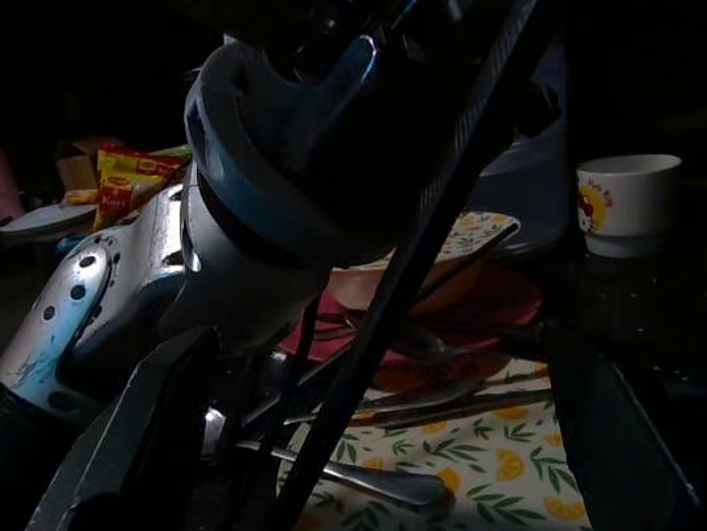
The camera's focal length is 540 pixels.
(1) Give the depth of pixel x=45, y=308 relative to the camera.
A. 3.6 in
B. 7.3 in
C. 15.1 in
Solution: B
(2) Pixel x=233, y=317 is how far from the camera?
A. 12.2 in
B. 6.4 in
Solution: B
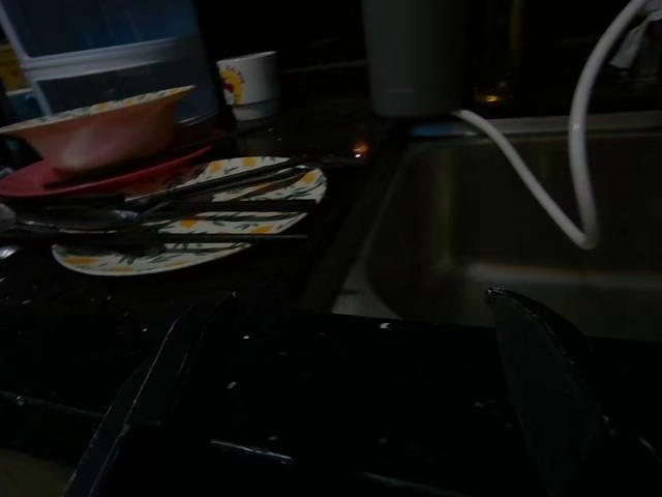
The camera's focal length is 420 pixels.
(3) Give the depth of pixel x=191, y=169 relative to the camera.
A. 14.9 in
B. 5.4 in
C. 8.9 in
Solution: A
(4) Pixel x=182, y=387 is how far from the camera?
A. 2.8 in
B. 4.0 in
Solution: A
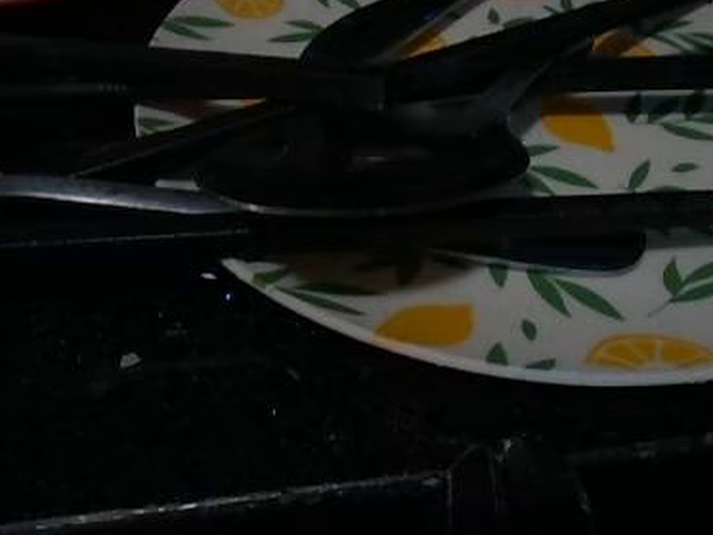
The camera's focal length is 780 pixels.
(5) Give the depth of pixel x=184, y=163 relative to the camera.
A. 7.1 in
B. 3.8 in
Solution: A
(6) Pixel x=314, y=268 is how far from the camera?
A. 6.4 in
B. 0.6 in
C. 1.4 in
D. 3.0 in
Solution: A
